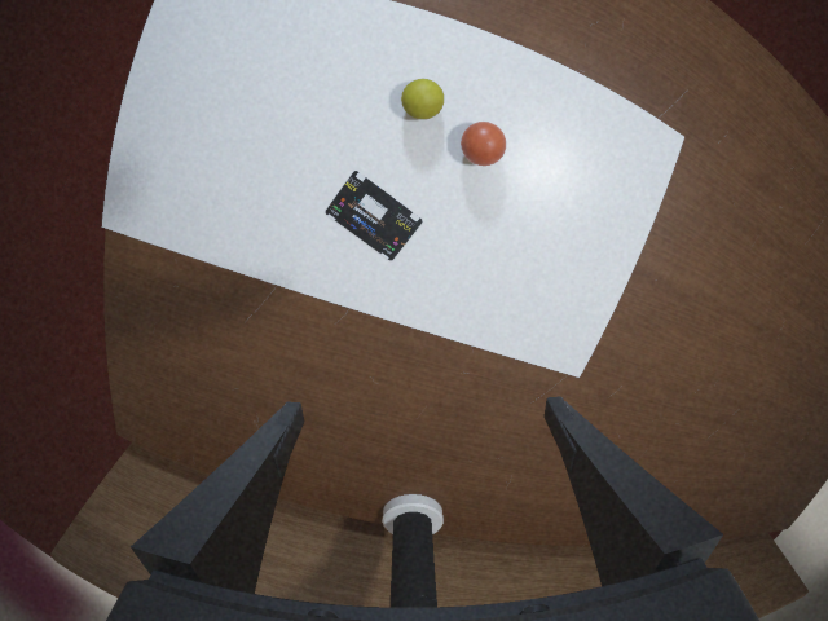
**Question:** how should u move the fingers to reach the card near [373, 215] (side, height, depth)
No need to be exact.
**Answer:** 5 cm left, then 4 cm up, then 28 cm forward

**Question:** Along the gripper's pointing direction, would the ball near [422, 98] lie beyond a 10 cm advance?
**Answer:** Yes

**Question:** sideways offset the ball near [483, 144] vs gripper
No need to be exact.
**Answer:** 5 cm right

**Question:** 30 cm forward along the gripper axis — would that still leave it short of the ball near [483, 144]?
**Answer:** No

**Question:** Please find the distance between the spot at pixel [575, 361] and the gripper's fingertips. No need to be exact.
**Answer:** Approximately 37 cm

